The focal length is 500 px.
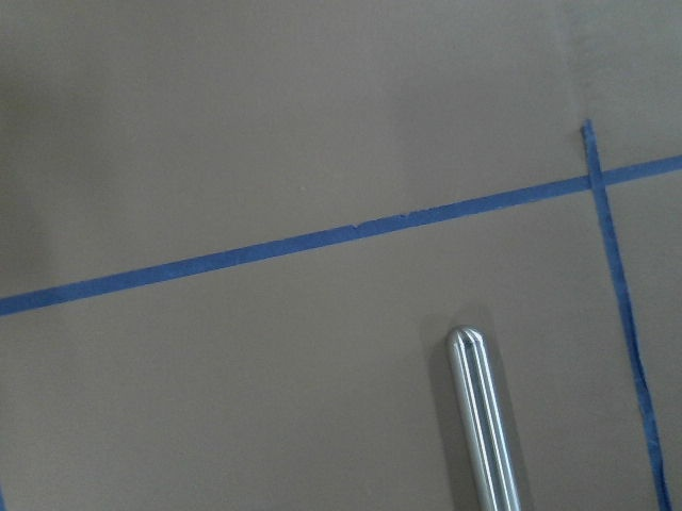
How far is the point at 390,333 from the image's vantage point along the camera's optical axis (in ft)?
1.017

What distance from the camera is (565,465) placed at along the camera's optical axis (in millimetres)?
323

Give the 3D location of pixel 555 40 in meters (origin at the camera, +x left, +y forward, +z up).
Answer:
(-0.141, 0.326, 0.144)

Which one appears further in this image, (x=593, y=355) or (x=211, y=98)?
(x=593, y=355)

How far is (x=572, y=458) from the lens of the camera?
0.324 m

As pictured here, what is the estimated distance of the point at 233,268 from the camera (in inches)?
11.75

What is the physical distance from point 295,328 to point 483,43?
0.219 meters

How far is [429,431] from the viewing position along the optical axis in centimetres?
31.2

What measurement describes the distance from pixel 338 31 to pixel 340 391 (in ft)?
0.733

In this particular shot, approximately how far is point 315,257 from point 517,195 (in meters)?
0.137

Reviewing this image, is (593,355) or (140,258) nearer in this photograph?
(140,258)

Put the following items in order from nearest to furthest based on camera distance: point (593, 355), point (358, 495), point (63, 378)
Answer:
point (63, 378)
point (358, 495)
point (593, 355)

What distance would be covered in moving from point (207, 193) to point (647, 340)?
303 mm

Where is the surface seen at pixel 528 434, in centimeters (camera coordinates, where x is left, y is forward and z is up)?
(-12.0, 32.0, -11.4)

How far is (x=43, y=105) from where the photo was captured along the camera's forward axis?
0.286m

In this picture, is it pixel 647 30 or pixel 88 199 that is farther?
pixel 647 30

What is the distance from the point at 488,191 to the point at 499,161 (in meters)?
0.021

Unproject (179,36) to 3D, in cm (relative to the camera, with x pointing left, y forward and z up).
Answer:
(9.7, 29.6, 13.3)

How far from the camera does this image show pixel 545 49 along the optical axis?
0.325 metres

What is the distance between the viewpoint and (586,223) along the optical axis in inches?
12.89

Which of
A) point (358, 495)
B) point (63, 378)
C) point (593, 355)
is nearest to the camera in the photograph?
point (63, 378)

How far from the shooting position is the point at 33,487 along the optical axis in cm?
28.3

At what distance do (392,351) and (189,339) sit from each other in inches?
4.88
